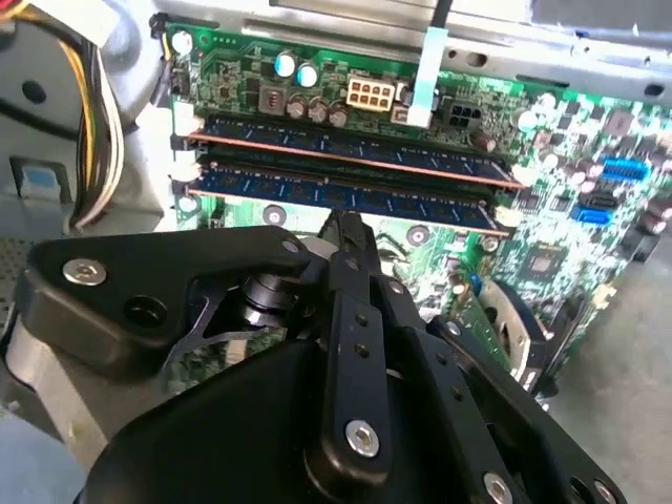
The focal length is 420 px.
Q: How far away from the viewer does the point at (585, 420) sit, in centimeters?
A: 24.8
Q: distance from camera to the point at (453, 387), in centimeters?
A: 8.2
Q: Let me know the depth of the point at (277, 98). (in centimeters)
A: 17.5
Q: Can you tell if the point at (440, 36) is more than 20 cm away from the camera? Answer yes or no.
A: no
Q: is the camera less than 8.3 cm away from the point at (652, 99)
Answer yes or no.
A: no
